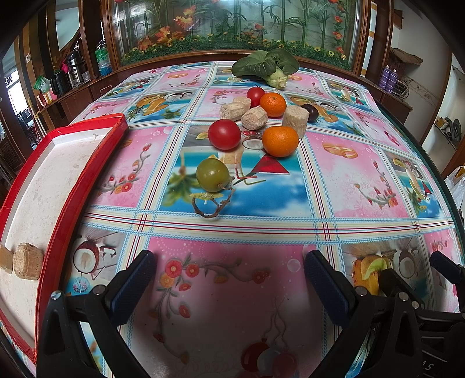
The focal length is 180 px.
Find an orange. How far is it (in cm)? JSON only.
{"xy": [280, 141], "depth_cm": 14.7}
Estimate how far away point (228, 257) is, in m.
0.112
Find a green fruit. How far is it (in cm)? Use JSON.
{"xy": [212, 174], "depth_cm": 12.9}
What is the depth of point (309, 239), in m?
0.119
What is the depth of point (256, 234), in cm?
12.2
